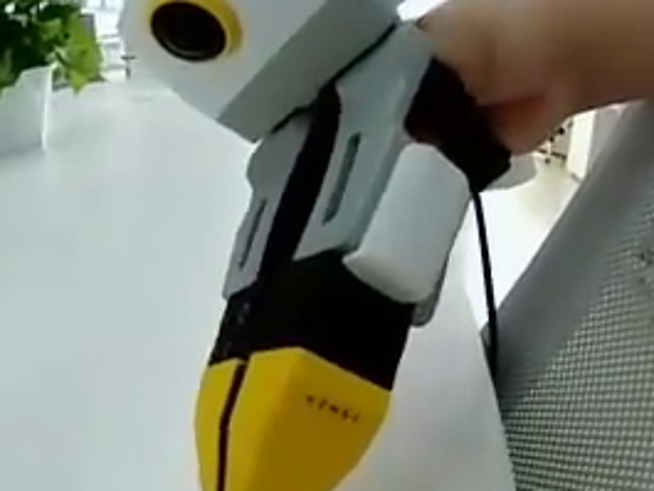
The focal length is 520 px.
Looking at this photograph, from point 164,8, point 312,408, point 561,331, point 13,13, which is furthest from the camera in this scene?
point 13,13

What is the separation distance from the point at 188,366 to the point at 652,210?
0.22 metres

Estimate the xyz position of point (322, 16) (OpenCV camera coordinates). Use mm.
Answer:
(0, -61, 128)

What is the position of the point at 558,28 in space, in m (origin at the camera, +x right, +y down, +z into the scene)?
(0.088, -0.086, 0.173)

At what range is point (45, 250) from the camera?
1.136ft

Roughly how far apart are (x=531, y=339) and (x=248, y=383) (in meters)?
0.18

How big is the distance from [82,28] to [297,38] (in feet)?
2.43

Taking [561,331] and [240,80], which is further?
[561,331]

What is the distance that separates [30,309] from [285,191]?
201 millimetres

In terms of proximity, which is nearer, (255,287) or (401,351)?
(401,351)

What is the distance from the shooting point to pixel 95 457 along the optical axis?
0.17 metres

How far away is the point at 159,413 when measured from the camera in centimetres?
19.8

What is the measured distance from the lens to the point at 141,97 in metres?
1.24

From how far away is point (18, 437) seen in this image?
17.5cm

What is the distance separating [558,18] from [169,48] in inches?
5.51

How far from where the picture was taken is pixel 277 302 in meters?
0.12

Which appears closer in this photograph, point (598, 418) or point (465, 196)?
point (465, 196)

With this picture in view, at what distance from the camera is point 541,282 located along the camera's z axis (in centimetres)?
25.6

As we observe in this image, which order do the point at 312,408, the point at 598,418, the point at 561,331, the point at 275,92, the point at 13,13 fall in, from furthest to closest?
1. the point at 13,13
2. the point at 561,331
3. the point at 598,418
4. the point at 275,92
5. the point at 312,408

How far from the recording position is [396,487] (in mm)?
171

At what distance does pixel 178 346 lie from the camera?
0.24m

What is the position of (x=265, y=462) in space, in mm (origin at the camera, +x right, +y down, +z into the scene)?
(-12, 43, 97)

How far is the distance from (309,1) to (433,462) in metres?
0.16
